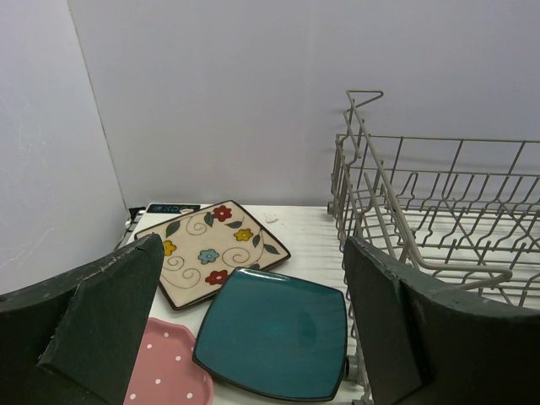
**Question:** Left of the end effector or right of it, where's the teal plate at (272, 337)?
**Answer:** Right

**Question:** Lateral offset direction of the pink plate at (165, 377) relative to the TCP: left or right?
**Answer:** Left

**Question:** In the direction the fingers point, how far is the pink plate at (165, 377) ahead of the jaws? (in inches)
**Answer:** 0.3 inches

